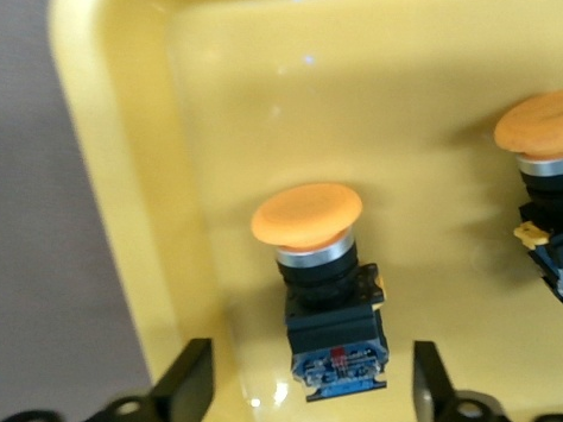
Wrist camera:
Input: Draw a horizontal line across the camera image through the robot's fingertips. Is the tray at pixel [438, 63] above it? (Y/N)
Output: Y.
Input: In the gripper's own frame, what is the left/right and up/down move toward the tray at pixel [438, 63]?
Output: It's 2 in right and 4 in up in the gripper's frame.
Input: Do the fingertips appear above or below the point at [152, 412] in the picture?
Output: In the picture, the fingertips are above the point at [152, 412].
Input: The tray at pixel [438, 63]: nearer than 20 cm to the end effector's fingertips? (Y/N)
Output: Y
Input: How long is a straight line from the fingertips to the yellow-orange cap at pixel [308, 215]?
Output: Something like 2 in.
